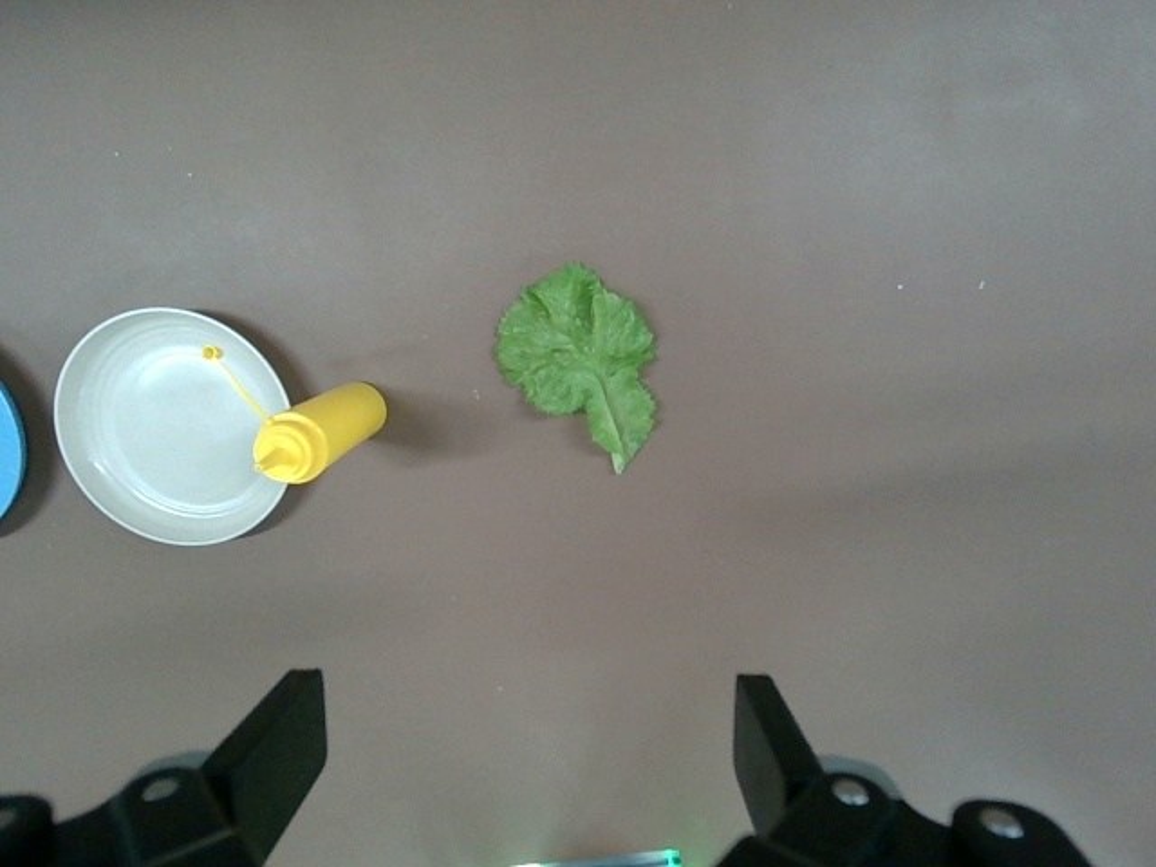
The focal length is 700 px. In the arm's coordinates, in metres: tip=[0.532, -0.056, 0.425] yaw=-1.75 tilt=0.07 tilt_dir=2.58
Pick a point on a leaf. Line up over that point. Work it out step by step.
Leaf: at (575, 344)
Spot straight below the gripper: (578, 413)
Error right in the image ≈ -0.001 m
Error up in the image ≈ 0.059 m
Image right, in the arm's axes = (cos(yaw), sin(yaw)) = (cos(-1.75), sin(-1.75)) = (-0.178, -0.984)
Image up, in the arm's axes = (-sin(yaw), cos(yaw)) = (0.984, -0.178)
Move = error right × image right + error up × image up = -0.001 × (-0.178, -0.984) + 0.059 × (0.984, -0.178) = (0.058, -0.010) m
New position = tip + move = (0.532, -0.056) + (0.058, -0.010) = (0.590, -0.066) m
Distance to move = √(0.058² + (-0.010)²) = 0.059 m
Already lined up (within 0.02 m)? 0.059 ≥ 0.02, so no
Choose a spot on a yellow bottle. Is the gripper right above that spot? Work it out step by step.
Yellow bottle: at (302, 441)
Spot straight below the gripper: (578, 413)
Error right in the image ≈ -0.170 m
Error up in the image ≈ 0.008 m, after correcting for the viewing angle (in raw pixels, the point is below the landing spot)
Image right, in the arm's axes = (cos(yaw), sin(yaw)) = (cos(-1.75), sin(-1.75)) = (-0.178, -0.984)
Image up, in the arm's axes = (-sin(yaw), cos(yaw)) = (0.984, -0.178)
Move = error right × image right + error up × image up = -0.170 × (-0.178, -0.984) + 0.008 × (0.984, -0.178) = (0.038, 0.166) m
New position = tip + move = (0.532, -0.056) + (0.038, 0.166) = (0.570, 0.110) m
Distance to move = √(0.038² + 0.166²) = 0.170 m
Lined up (within 0.02 m)? 0.170 ≥ 0.02, so no
